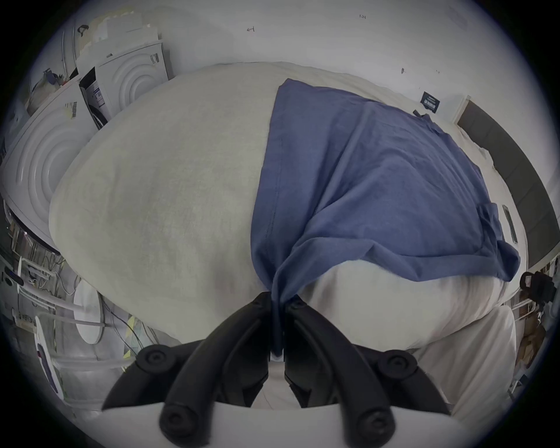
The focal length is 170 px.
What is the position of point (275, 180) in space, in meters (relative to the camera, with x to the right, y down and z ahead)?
(-0.005, -0.044, 0.161)

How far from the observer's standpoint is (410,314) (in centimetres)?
11.0

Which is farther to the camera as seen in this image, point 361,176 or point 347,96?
point 347,96

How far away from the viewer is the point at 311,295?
119 millimetres

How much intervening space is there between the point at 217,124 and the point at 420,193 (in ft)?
1.03

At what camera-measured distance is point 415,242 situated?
0.14m

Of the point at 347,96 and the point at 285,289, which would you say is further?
the point at 347,96

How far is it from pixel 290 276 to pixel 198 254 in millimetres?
76

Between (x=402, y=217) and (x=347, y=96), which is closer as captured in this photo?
(x=402, y=217)

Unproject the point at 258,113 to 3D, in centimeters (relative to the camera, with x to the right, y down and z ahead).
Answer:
(-3.7, -19.0, 24.0)

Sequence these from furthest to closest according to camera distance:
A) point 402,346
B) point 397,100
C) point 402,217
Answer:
point 397,100
point 402,217
point 402,346

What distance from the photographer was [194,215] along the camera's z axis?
0.14m

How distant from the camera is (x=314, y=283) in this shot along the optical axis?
12.3cm

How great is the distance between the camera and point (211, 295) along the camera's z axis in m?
0.11

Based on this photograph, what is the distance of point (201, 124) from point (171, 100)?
0.28 metres

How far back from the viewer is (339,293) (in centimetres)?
12.0

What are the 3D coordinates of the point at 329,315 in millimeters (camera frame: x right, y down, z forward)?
(38, 71, 113)

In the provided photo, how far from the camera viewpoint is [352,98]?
0.29 metres

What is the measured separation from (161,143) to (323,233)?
0.895 ft

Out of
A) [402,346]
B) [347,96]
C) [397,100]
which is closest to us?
[402,346]

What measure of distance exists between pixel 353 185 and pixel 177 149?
0.23 metres

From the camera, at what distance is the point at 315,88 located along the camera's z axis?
1.014 feet

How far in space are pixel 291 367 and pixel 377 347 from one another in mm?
83
